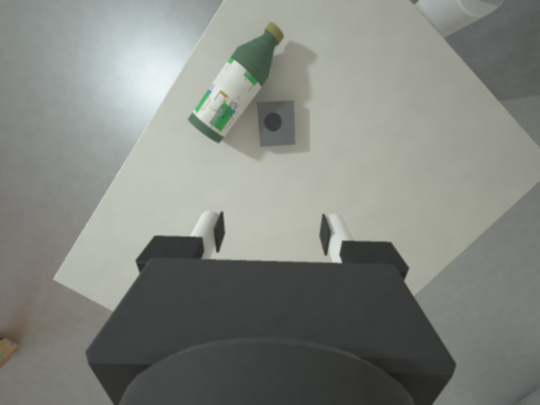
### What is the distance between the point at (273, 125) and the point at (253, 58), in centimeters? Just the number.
11.6

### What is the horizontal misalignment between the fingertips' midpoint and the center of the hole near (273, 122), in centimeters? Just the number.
7.5

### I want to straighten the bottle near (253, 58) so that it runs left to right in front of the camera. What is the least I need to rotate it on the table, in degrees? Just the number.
51

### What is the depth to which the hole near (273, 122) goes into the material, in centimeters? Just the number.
1.7

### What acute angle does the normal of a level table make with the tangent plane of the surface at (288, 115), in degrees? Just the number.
90

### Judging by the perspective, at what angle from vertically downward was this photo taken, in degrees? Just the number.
17

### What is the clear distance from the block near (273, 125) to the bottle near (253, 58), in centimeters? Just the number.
1.0

